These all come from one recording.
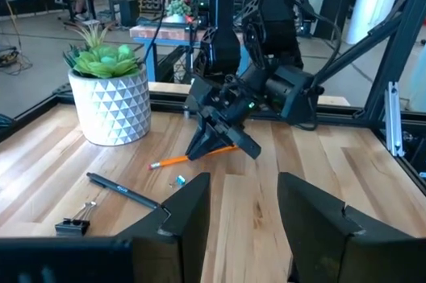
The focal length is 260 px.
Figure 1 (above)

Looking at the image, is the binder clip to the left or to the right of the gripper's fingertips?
left

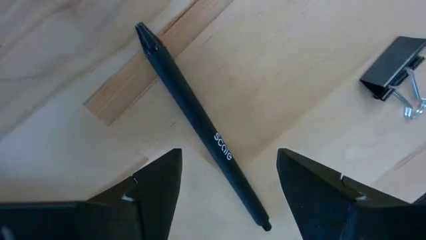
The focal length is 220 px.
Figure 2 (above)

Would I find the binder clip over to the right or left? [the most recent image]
right

